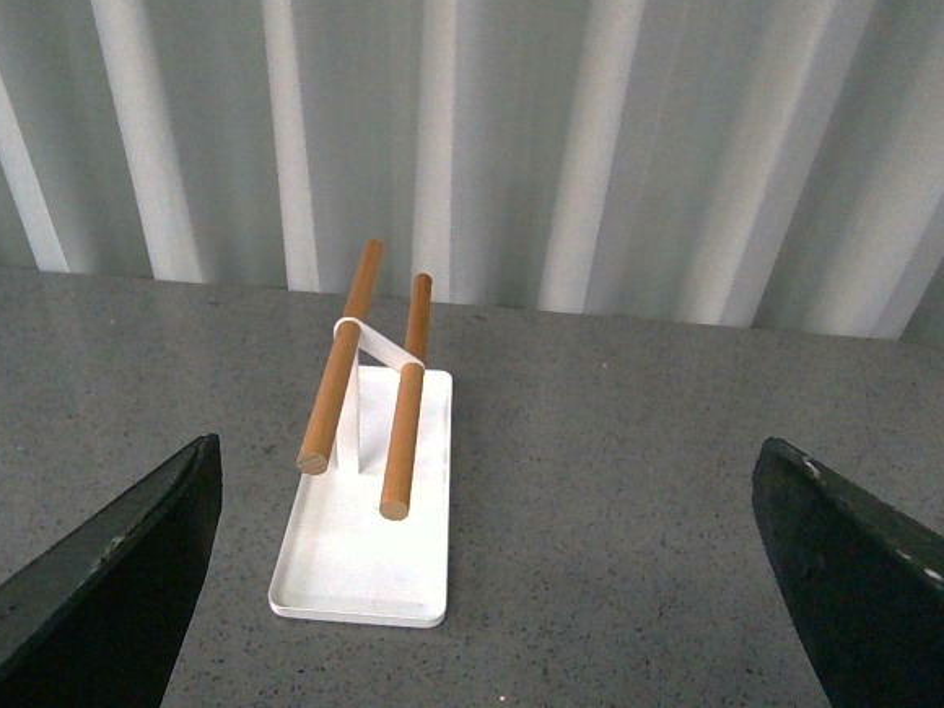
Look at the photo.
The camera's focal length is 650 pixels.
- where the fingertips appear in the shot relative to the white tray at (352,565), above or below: above
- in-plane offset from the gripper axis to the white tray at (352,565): left by 5.4cm / down by 27.1cm
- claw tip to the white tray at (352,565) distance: 34.5cm
